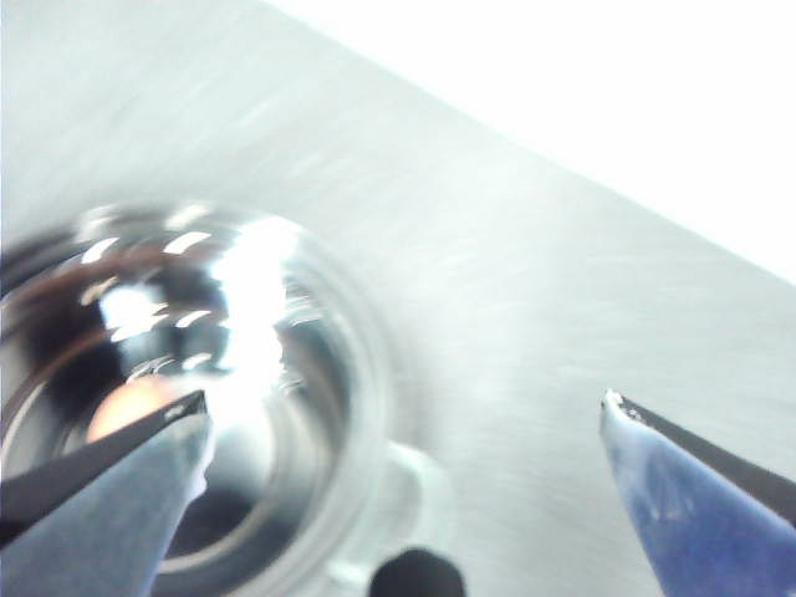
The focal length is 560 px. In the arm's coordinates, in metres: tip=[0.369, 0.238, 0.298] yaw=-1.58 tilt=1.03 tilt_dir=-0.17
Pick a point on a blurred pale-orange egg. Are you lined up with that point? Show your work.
Blurred pale-orange egg: pixel (131, 408)
Spot straight below the gripper: (314, 546)
Error right in the image ≈ -0.101 m
Error up in the image ≈ 0.074 m
Image right, in the arm's axes = (cos(yaw), sin(yaw)) = (cos(-1.58), sin(-1.58)) = (-0.009, -1.000)
Image up, in the arm's axes = (-sin(yaw), cos(yaw)) = (1.000, -0.009)
Move = error right × image right + error up × image up = -0.101 × (-0.009, -1.000) + 0.074 × (1.000, -0.009) = (0.075, 0.100) m
Target = tip + move = (0.369, 0.238) + (0.075, 0.100) = (0.444, 0.338) m
Length of the move = √(0.075² + 0.100²) = 0.125 m
Lined up (within 0.02 m)? 0.125 ≥ 0.02, so no
